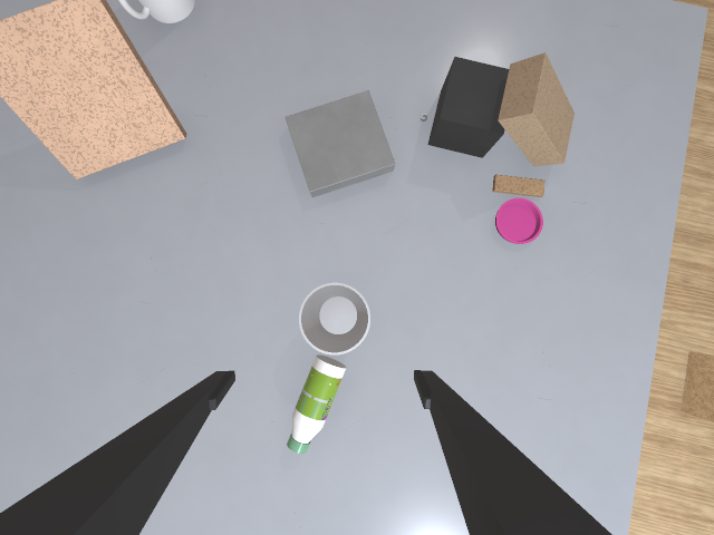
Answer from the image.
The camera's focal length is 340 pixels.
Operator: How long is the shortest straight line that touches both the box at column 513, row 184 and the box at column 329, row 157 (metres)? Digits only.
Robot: 0.16
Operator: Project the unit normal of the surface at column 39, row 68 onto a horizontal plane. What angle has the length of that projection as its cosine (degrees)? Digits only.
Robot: 43
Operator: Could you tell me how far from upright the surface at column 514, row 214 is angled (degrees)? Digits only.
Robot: 90
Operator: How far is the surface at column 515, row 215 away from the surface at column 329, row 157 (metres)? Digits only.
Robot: 0.30
